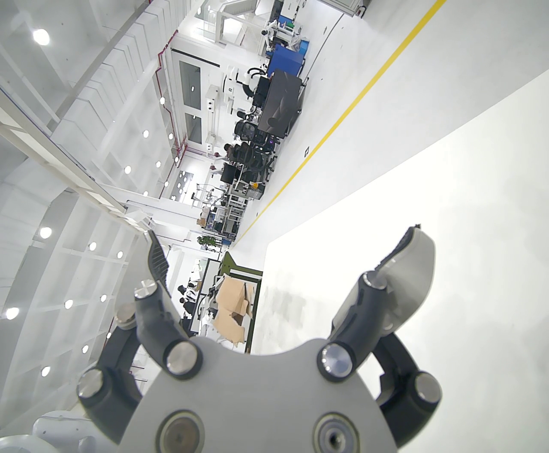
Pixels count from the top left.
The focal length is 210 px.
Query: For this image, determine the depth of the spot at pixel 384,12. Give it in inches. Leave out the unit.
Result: 69.8
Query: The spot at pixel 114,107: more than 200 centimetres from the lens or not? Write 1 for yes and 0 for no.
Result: 1
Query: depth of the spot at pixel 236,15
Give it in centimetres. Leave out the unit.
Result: 529.4
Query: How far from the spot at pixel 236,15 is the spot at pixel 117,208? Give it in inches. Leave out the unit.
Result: 235.1
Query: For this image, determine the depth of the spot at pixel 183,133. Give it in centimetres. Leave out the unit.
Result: 670.7
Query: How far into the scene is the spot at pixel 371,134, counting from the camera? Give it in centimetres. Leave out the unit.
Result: 151.6
